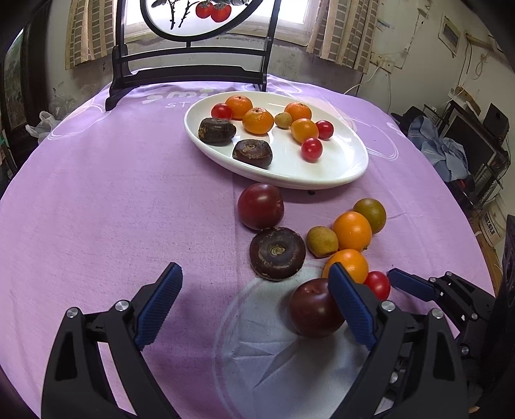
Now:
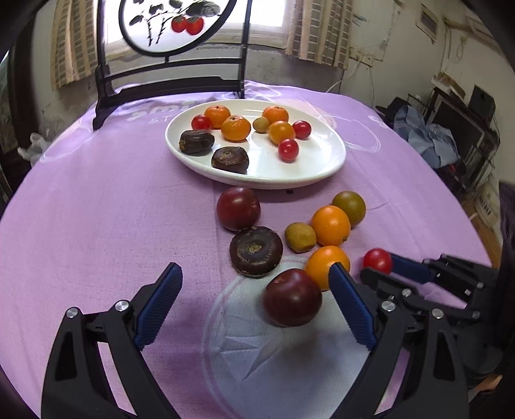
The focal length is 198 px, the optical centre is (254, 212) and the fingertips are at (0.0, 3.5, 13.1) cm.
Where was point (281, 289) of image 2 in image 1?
[307, 298]
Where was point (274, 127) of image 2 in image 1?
[298, 124]
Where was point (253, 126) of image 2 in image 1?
[275, 121]
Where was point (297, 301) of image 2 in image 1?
[323, 312]
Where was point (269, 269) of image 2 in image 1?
[291, 273]
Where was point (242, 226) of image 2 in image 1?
[265, 226]
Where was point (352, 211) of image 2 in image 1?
[374, 219]
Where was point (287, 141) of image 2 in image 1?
[311, 140]
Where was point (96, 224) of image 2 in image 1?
[104, 210]
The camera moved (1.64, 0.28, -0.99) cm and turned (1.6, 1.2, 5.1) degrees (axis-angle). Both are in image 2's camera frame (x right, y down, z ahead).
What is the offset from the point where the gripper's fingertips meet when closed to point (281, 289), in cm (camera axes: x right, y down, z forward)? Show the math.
In image 1: (307, 298)
Lens distortion: too large to triangulate
Depth: about 11.8 cm
Right of the camera: about 1.7 cm
Down from the camera: about 4.9 cm
From the fingertips = (right, down, depth) - fingertips = (1.7, 4.9, 11.8) - (0.0, 3.5, 13.1) = (1.7, 1.4, -1.3) cm
Between the fingers? maybe
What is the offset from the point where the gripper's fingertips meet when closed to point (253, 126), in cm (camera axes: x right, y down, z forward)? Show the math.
In image 1: (275, 121)
Lens distortion: too large to triangulate
Depth: about 29.6 cm
Right of the camera: about -0.3 cm
Down from the camera: about -13.7 cm
From the fingertips = (right, down, depth) - fingertips = (-0.3, -13.7, 29.6) - (0.0, 3.5, 13.1) = (-0.3, -17.2, 16.5) cm
Between the fingers? no
